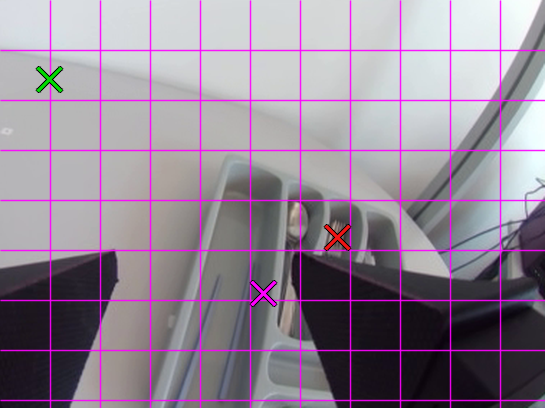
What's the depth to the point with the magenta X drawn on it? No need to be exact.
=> Its depth is about 0.34 m.
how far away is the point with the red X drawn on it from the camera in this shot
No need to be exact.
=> The camera is 0.48 m from the point with the red X drawn on it.
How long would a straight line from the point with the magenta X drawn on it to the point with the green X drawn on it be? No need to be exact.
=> 0.54 m or so.
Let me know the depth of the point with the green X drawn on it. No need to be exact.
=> 0.48 m, roughly.
